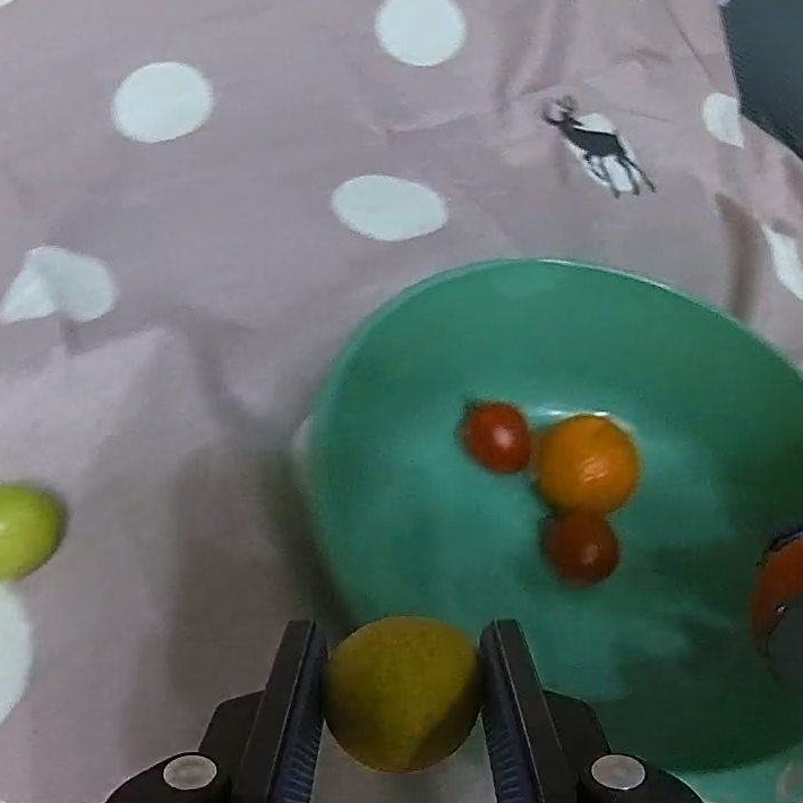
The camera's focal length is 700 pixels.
[request] When the green fruit seen at x=5, y=532 and the red tomato seen at x=496, y=435 are slid together sideways, which edge of the red tomato seen at x=496, y=435 makes contact, right or left?
[reply] left
[request] A mislabeled point sits on the red tomato seen at x=496, y=435 although it was supposed to mark the green fruit seen at x=5, y=532. Is the mistake an offset to the right or left?
[reply] right
[request] Suppose a toy car drives from the green bowl seen at x=748, y=455 straight to the photo's left side. Does it have to cross the middle of the photo?
[reply] yes
[request] In a left-right mirrored copy of this photo, which side shows the green bowl seen at x=748, y=455, left or right?
[reply] left
